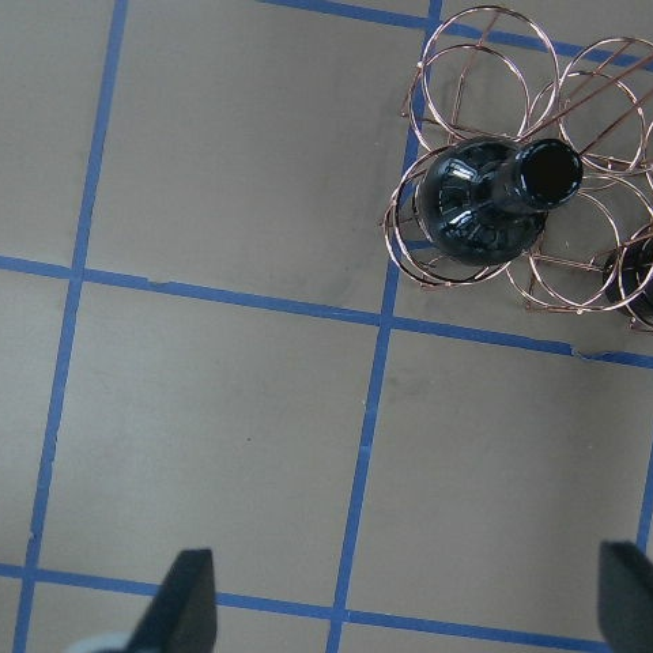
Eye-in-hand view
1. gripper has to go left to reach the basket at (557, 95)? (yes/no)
no
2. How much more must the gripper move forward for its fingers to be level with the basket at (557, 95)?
about 32.8 centimeters
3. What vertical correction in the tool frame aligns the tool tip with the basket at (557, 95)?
20.1 centimeters up
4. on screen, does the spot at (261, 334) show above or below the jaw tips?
above
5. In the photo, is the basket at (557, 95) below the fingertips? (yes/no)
no
